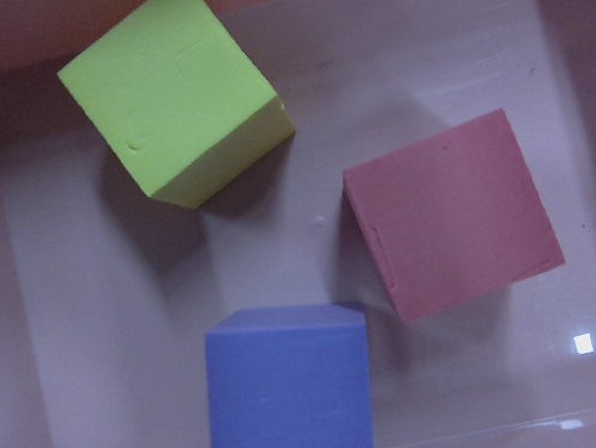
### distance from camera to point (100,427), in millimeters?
270mm

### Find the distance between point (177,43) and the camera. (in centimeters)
21.0cm

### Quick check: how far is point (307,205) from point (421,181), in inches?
3.0in

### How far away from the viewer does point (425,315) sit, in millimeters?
195mm

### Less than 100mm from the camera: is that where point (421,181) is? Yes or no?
No

